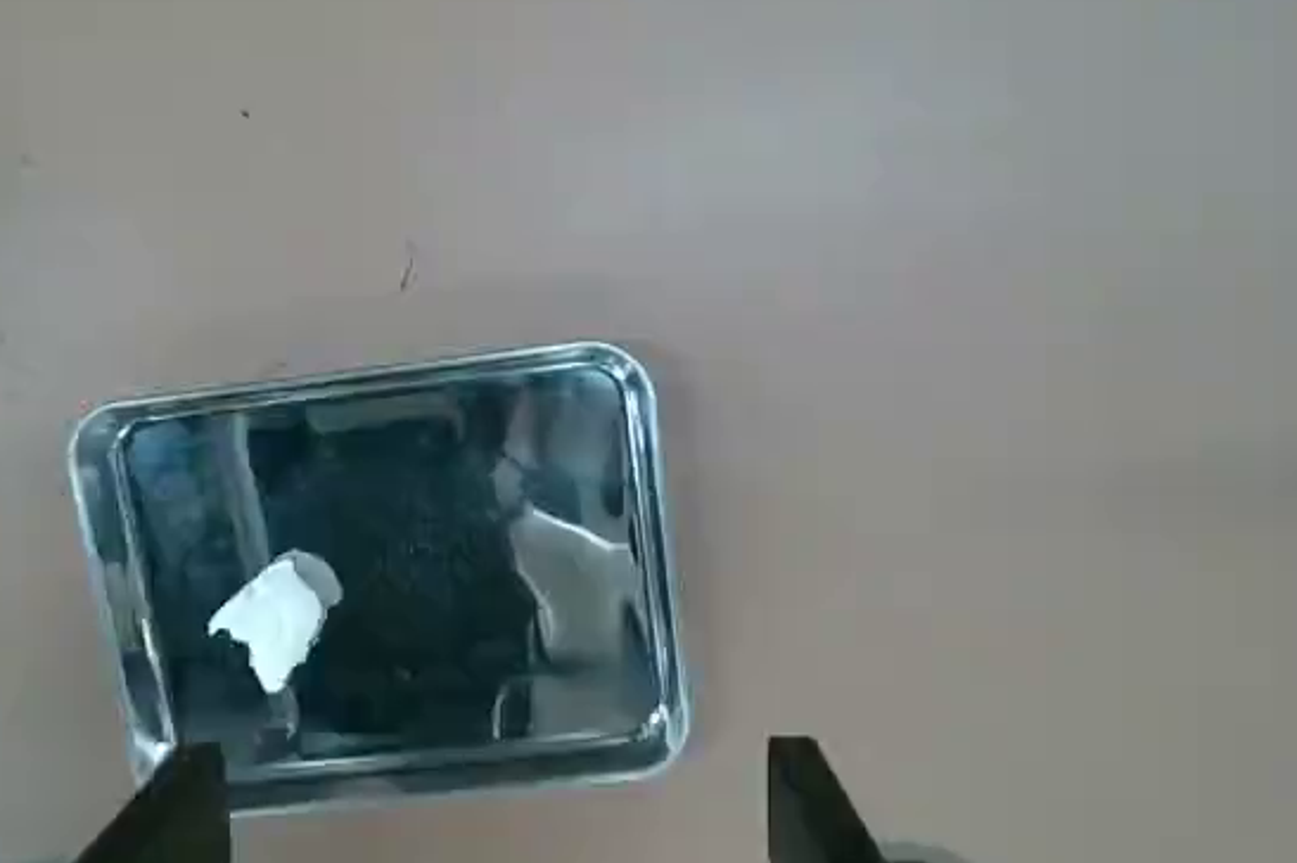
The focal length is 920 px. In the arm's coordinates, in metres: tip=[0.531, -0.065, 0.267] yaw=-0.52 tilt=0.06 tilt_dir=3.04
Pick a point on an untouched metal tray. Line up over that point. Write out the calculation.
Untouched metal tray: pixel (475, 496)
Spot straight below the gripper: (569, 465)
Offset right in the picture ≈ -0.042 m
Offset up in the picture ≈ -0.015 m
Picture right, in the arm's axes = (cos(yaw), sin(yaw)) = (cos(-0.52), sin(-0.52)) = (0.868, -0.497)
Picture up, in the arm's axes = (-sin(yaw), cos(yaw)) = (0.497, 0.868)
Move = offset right * picture right + offset up * picture up = -0.042 * (0.868, -0.497) + (-0.015) * (0.497, 0.868) = (-0.044, 0.008) m
Goal = tip + move = (0.531, -0.065) + (-0.044, 0.008) = (0.487, -0.057) m
Distance to move = sqrt((-0.044)^2 + 0.008^2) = 0.045 m
Lined up already (within 0.02 m)? 0.045 >= 0.02, so no
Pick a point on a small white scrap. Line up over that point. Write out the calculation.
Small white scrap: pixel (276, 615)
Spot straight below the gripper: (569, 465)
Offset right in the picture ≈ -0.137 m
Offset up in the picture ≈ -0.072 m
Picture right, in the arm's axes = (cos(yaw), sin(yaw)) = (cos(-0.52), sin(-0.52)) = (0.868, -0.497)
Picture up, in the arm's axes = (-sin(yaw), cos(yaw)) = (0.497, 0.868)
Move = offset right * picture right + offset up * picture up = -0.137 * (0.868, -0.497) + (-0.072) * (0.497, 0.868) = (-0.155, 0.006) m
Goal = tip + move = (0.531, -0.065) + (-0.155, 0.006) = (0.376, -0.059) m
Distance to move = sqrt((-0.155)^2 + 0.006^2) = 0.155 m
Lined up already (within 0.02 m)? 0.155 >= 0.02, so no
